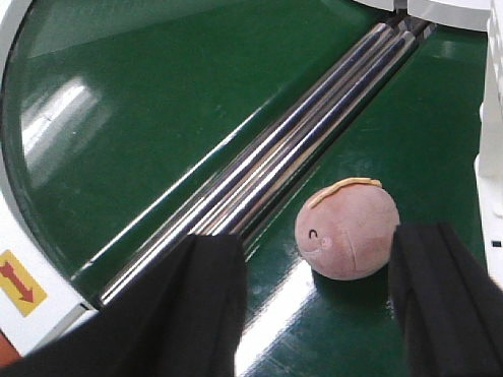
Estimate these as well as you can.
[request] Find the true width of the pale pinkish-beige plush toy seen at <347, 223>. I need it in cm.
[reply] about 9.1 cm
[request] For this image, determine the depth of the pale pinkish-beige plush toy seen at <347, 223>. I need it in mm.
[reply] about 408 mm
